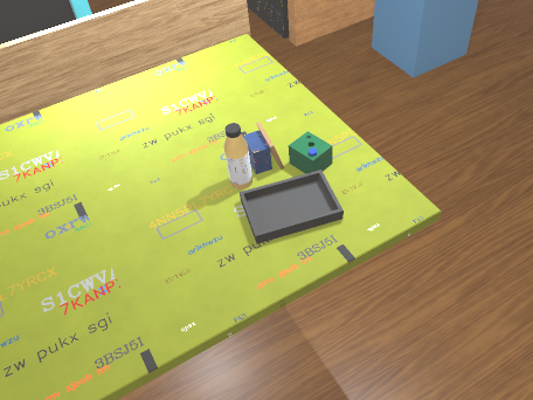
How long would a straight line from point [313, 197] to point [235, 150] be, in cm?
18.9
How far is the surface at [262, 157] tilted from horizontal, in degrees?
89
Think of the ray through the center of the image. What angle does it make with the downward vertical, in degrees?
42
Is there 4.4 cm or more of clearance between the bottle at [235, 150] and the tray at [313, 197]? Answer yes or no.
no
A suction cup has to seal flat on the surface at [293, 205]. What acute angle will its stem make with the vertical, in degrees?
0
